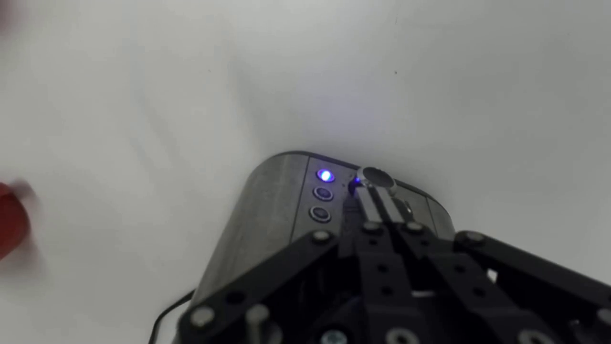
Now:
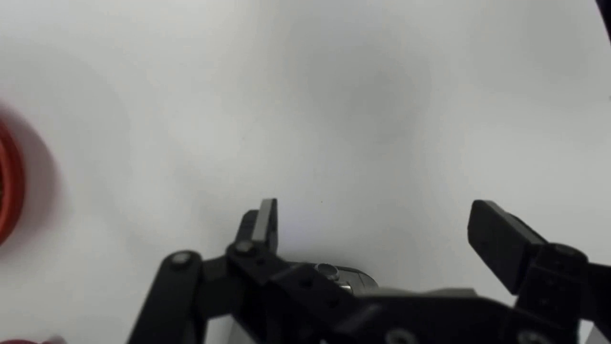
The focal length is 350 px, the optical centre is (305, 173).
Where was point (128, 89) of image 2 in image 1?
out of view
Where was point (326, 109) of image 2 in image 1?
out of view
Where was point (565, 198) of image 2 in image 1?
out of view
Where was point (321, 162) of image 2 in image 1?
out of view
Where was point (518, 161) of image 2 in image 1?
out of view
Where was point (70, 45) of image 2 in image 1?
out of view
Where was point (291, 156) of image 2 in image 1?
out of view
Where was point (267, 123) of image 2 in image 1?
out of view
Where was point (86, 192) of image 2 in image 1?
out of view
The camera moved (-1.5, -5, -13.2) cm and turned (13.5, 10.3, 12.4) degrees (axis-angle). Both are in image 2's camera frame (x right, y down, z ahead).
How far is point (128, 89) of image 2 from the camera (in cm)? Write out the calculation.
Same point in image 1: out of view, so can't triangulate
Estimated depth ≈ 32.7 cm
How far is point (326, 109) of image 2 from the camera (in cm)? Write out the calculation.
Same point in image 1: out of view, so can't triangulate
Estimated depth ≈ 35.2 cm
